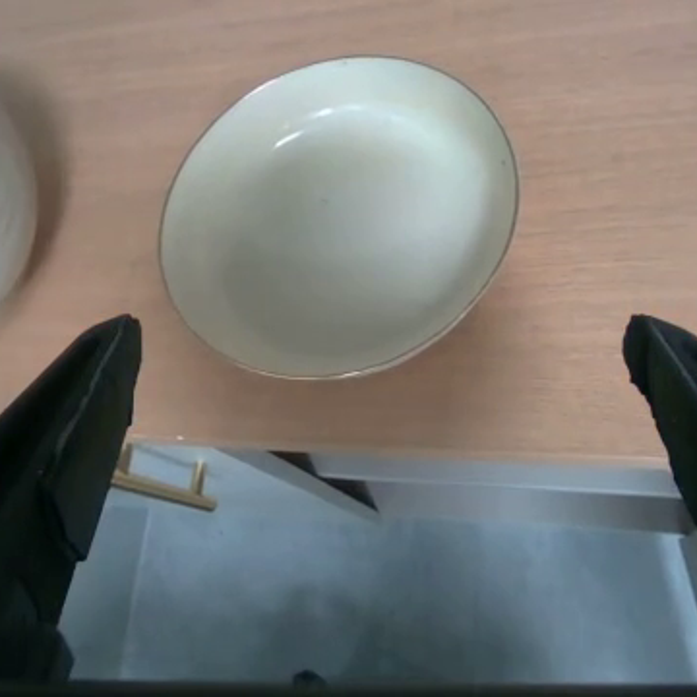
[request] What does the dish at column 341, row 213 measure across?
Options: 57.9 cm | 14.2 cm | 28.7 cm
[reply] 14.2 cm
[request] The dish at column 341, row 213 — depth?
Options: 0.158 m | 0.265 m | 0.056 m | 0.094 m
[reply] 0.265 m
